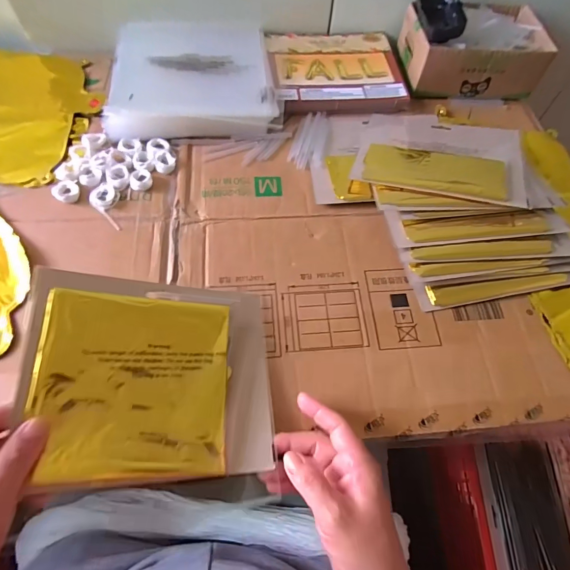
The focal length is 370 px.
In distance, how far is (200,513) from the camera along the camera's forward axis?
0.475 metres

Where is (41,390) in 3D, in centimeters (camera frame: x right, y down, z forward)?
(-17.7, 7.7, 27.2)

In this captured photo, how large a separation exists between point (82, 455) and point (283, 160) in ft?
1.265

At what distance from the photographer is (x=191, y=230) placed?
428mm

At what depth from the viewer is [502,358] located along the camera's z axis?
0.381 m

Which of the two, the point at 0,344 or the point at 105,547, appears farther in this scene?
the point at 105,547

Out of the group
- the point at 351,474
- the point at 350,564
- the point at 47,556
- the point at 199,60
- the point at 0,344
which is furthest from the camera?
the point at 199,60

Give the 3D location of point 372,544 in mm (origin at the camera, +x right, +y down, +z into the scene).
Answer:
(60, 179, 257)

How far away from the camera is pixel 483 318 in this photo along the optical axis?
396 mm

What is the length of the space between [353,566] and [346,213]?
33.7cm

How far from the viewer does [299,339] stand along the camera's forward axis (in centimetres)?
37.6

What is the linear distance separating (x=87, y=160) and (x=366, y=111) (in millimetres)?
379

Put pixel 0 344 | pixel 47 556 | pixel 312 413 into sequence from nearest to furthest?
pixel 312 413
pixel 0 344
pixel 47 556

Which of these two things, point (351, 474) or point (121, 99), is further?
point (121, 99)

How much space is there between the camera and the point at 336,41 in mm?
600

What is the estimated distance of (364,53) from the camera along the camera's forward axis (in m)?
0.577

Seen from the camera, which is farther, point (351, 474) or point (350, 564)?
point (351, 474)

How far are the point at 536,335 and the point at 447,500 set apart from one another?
0.409 m

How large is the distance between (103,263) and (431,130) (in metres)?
0.455

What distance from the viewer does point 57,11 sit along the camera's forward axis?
1.764 feet

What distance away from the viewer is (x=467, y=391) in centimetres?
36.1

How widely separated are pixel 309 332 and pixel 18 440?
248mm

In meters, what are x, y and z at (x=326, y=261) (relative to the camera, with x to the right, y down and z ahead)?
(0.046, -0.026, 0.417)
